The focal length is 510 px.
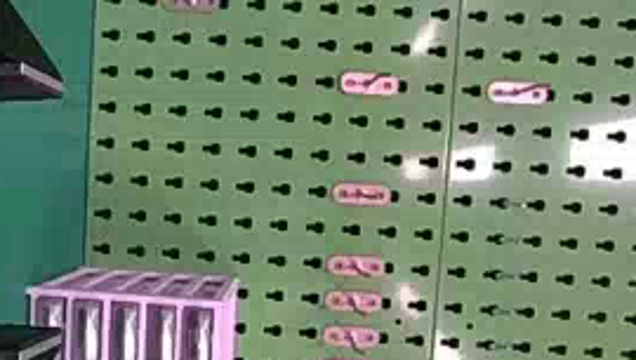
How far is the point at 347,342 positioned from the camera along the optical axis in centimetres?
70.6

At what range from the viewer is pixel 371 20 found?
0.707 meters

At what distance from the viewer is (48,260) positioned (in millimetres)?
661

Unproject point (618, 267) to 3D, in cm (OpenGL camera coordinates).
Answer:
(40.9, -12.1, -72.2)

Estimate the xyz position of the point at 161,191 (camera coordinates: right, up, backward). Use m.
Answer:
(-0.219, -0.017, -0.695)

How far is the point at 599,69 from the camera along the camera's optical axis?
721 mm

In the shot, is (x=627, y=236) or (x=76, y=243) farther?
(x=627, y=236)

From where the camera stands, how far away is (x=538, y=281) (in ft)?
2.352

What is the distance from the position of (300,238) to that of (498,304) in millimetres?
289

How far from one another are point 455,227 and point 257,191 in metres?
0.276

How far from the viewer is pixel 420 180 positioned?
0.710 metres

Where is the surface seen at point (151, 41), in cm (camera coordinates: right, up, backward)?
(-24.0, 20.0, -72.6)

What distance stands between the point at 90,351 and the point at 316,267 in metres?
0.328

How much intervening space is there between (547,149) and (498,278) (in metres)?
0.189

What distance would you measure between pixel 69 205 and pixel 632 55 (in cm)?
78.7

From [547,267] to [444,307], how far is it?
15.1cm

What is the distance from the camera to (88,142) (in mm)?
690

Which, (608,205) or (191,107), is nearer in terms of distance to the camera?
(191,107)

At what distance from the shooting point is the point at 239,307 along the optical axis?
69.9 cm

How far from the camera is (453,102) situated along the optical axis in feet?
2.338
